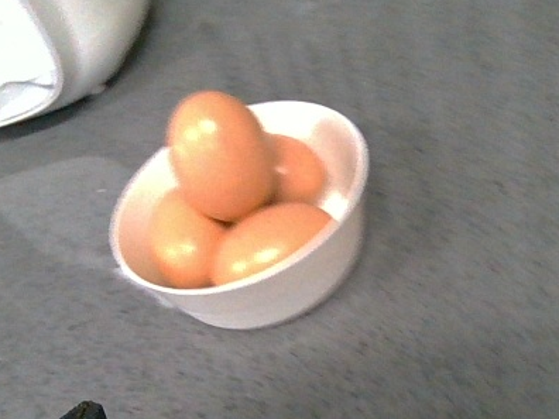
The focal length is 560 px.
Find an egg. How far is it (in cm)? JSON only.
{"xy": [222, 157], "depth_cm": 22.1}
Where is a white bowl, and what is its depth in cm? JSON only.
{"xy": [263, 299], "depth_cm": 22.2}
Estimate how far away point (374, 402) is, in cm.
21.5
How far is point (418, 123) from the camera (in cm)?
30.6
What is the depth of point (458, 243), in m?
0.25
